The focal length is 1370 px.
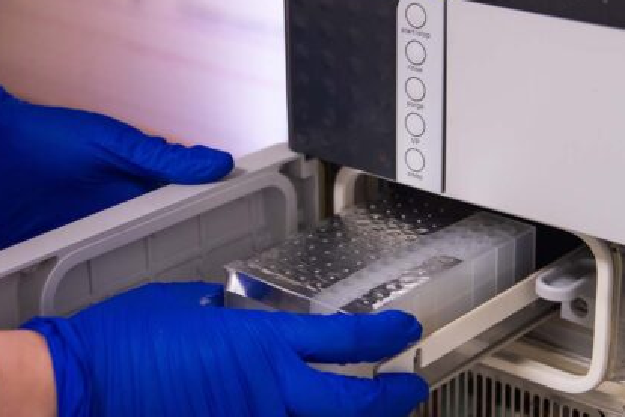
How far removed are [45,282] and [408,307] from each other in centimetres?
26

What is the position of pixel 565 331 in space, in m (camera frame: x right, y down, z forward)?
(0.20, 0.10, 1.08)

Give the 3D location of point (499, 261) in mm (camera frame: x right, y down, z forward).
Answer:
(138, 39, 1021)

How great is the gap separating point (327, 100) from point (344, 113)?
0.06 feet

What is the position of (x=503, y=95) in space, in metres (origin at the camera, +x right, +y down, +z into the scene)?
(0.13, -0.08, 0.95)

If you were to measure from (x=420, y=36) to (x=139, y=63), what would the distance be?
71 cm

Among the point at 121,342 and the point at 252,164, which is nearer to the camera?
the point at 121,342

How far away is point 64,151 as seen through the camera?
1.21 meters

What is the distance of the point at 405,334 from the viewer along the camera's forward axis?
0.92 metres

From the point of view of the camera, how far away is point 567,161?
93 cm

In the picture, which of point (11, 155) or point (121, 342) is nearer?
point (121, 342)

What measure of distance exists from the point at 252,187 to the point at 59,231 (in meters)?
0.18

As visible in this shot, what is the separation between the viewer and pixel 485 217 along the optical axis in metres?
1.07

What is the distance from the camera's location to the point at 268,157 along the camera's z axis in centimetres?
112

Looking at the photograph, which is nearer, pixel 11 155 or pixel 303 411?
pixel 303 411

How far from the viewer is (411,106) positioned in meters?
1.00

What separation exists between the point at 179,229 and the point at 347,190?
15 cm

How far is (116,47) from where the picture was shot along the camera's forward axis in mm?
1657

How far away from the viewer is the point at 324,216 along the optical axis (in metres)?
1.16

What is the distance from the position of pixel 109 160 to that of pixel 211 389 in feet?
1.10

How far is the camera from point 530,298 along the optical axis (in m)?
1.02
